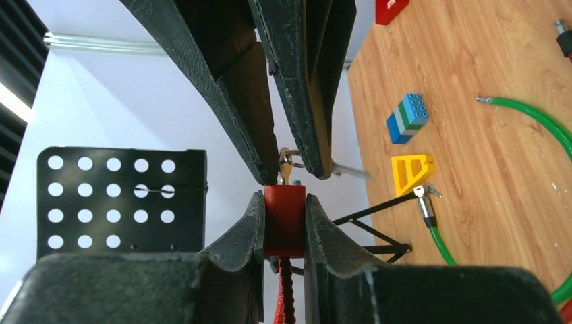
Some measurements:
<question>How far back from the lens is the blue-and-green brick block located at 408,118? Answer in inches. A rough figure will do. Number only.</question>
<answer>23</answer>
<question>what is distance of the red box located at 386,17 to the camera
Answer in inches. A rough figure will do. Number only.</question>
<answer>28</answer>
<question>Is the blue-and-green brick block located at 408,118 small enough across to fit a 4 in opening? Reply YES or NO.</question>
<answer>YES.</answer>
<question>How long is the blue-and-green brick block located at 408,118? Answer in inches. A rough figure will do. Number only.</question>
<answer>4</answer>
